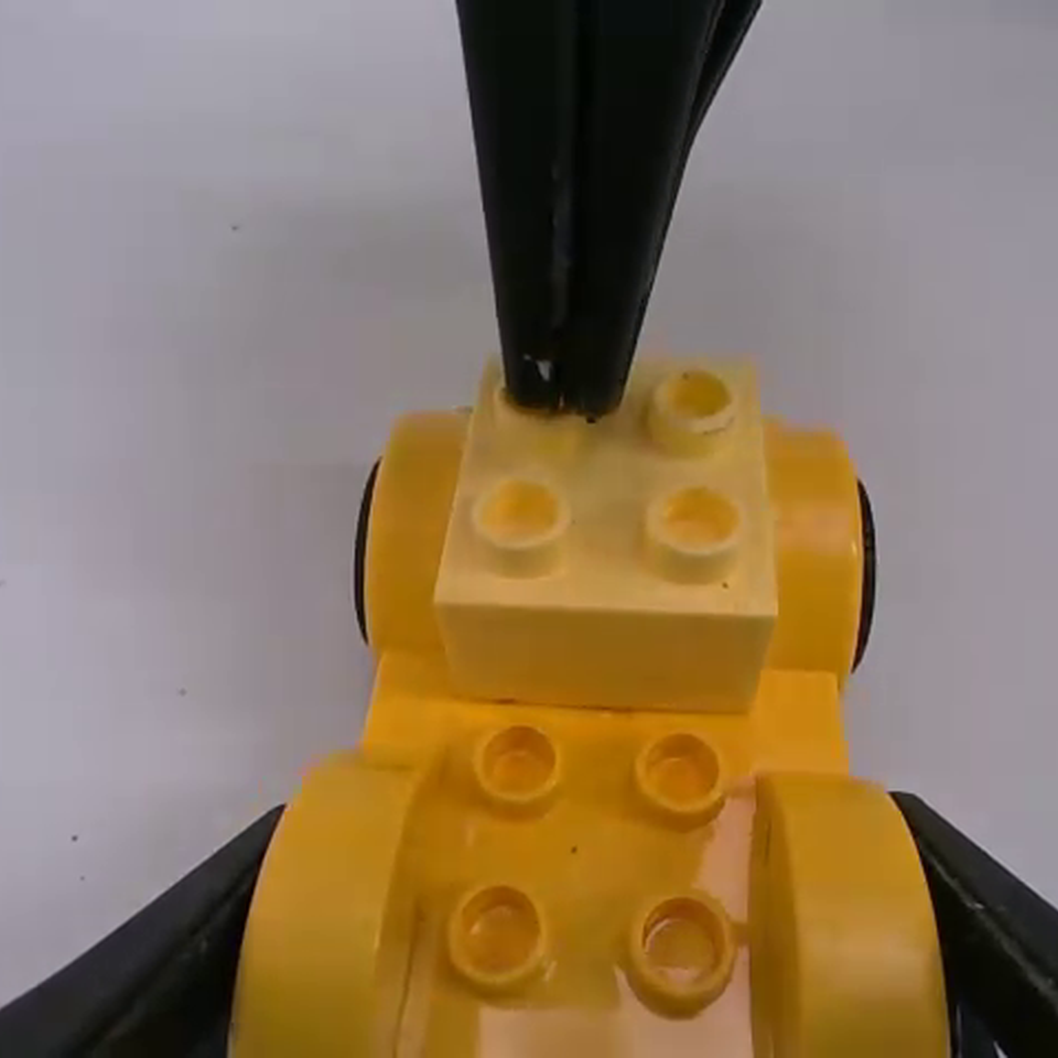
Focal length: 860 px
Let's figure out how wide the yellow block seen at [607, 563] is. I need it in inches. 1.3 in.
Say the depth of the yellow block seen at [607, 563]. I need it in inches. 3.3 in.
